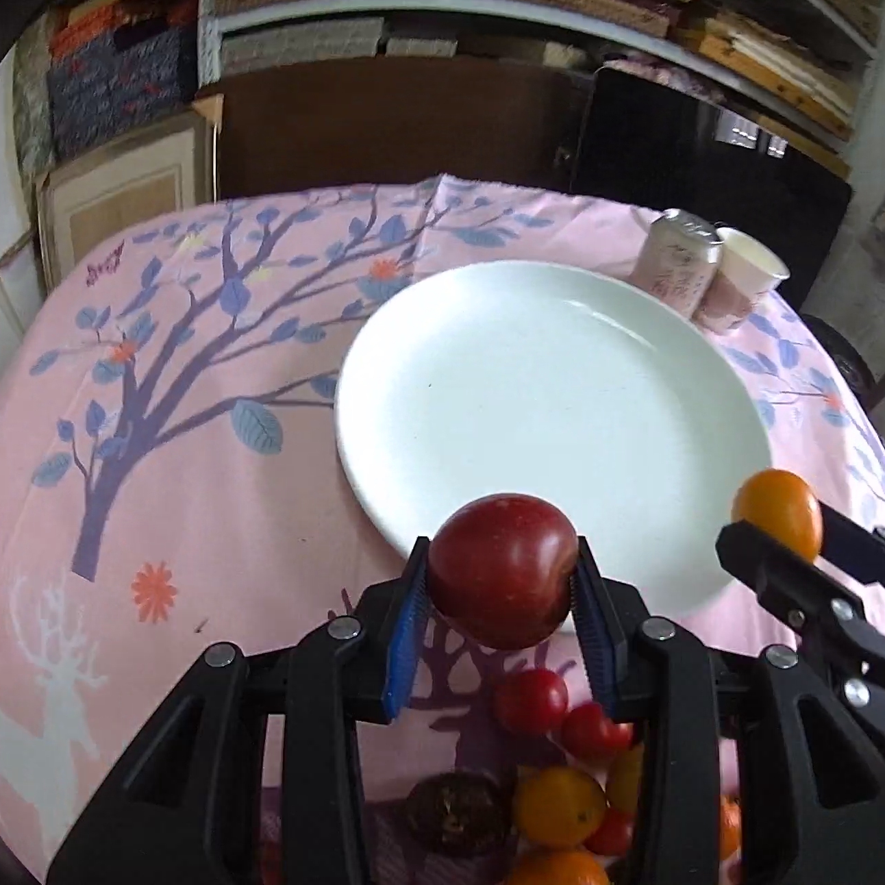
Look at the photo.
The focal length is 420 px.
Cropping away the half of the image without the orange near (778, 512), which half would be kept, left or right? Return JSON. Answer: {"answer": "right"}
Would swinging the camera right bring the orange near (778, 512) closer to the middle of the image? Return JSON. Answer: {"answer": "yes"}
